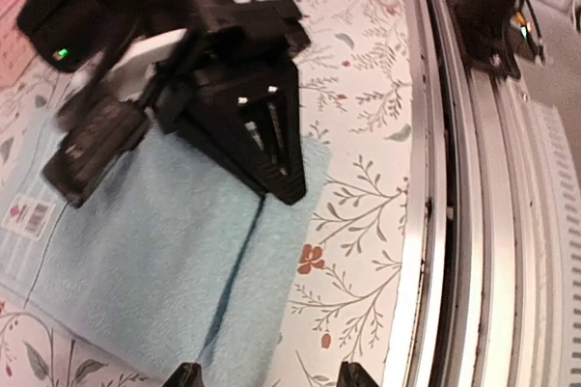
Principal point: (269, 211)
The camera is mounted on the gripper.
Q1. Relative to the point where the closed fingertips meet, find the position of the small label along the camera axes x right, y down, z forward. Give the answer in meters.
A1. (-0.176, -0.049, 0.103)

